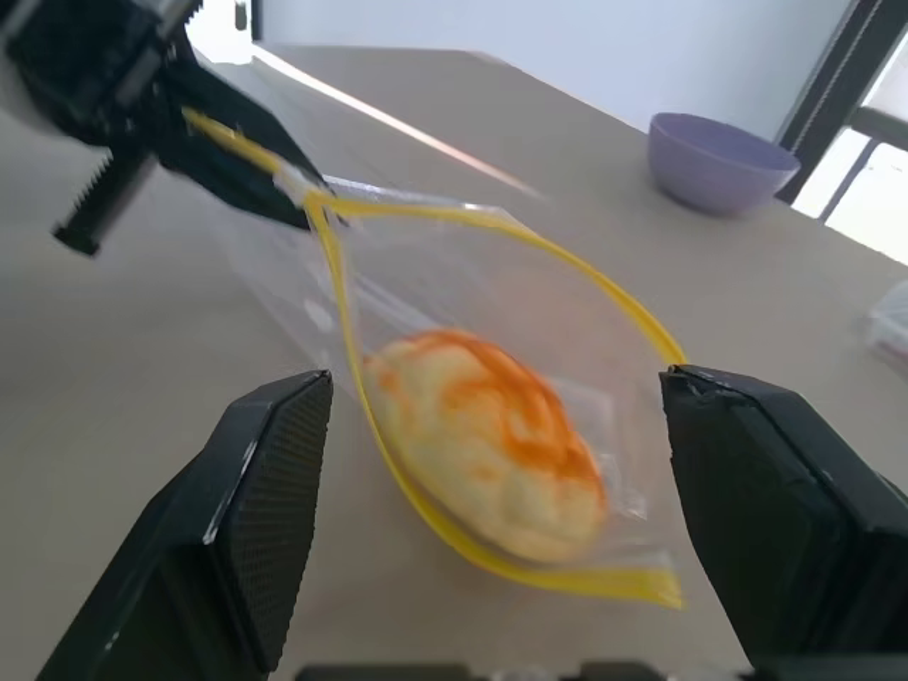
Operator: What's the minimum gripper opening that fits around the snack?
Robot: around 5.4 centimeters
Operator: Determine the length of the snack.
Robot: around 9.3 centimeters
